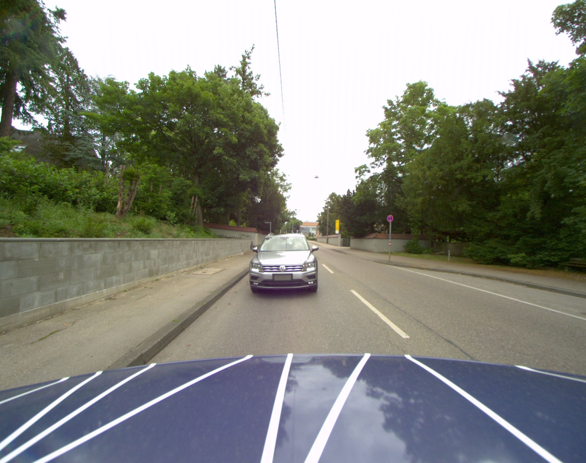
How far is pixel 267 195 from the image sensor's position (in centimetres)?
2795

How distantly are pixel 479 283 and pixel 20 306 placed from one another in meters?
12.5

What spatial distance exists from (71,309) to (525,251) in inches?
698

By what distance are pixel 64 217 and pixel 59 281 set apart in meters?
4.16

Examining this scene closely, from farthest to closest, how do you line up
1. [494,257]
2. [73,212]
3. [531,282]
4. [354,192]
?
[354,192] → [494,257] → [531,282] → [73,212]

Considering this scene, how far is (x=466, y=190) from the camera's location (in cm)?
1451

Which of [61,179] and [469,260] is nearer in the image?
[61,179]

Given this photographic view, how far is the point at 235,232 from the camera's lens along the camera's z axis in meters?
24.0

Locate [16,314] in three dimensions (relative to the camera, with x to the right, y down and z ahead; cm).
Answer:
(-394, 118, 317)

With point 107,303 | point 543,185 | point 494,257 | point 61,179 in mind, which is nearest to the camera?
point 107,303

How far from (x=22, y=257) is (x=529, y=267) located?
17.7 metres

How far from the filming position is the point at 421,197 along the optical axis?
49.1 ft

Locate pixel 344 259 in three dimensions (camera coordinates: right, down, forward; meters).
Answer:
(3.66, 2.05, 16.46)

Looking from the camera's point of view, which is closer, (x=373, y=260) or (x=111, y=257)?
(x=111, y=257)

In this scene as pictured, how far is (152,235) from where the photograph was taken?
874 centimetres

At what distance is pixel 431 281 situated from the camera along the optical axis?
8.72 meters

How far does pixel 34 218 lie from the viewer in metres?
5.56

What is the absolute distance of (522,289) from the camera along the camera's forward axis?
315 inches

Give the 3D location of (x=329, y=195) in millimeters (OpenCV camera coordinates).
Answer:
(9940, -9629, 63131)

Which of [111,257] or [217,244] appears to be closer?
[111,257]

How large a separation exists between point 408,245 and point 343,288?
1857 cm

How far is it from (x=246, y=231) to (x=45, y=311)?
67.8 feet

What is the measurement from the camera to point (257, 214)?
2724 centimetres
